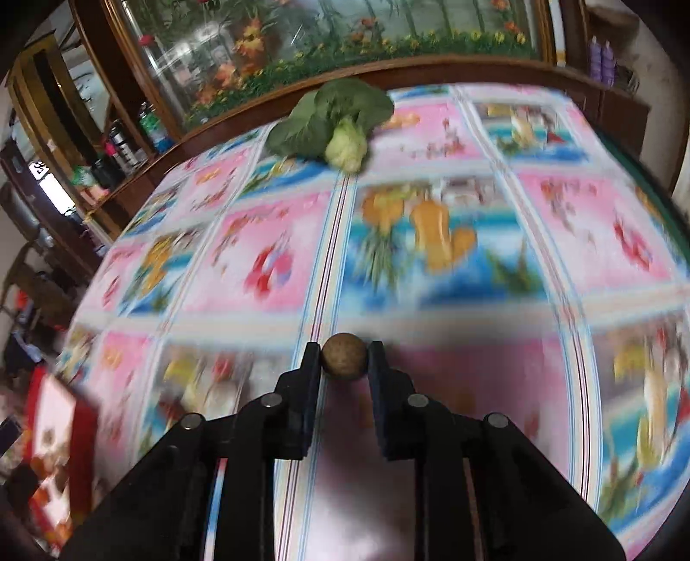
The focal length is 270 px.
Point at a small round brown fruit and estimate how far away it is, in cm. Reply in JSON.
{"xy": [344, 356], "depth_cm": 10.6}
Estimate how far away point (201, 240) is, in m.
0.24
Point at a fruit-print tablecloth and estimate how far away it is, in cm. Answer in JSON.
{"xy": [431, 281], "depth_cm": 14.1}
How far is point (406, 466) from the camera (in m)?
0.09
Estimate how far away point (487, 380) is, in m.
0.10
